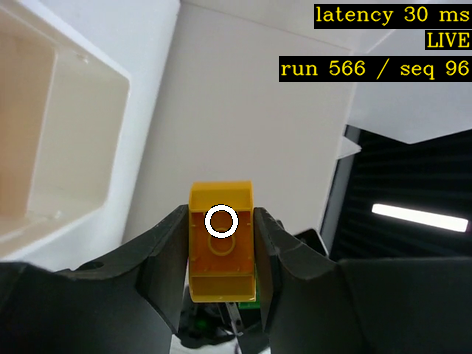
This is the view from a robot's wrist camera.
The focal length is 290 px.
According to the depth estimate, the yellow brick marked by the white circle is 136 mm from the camera.
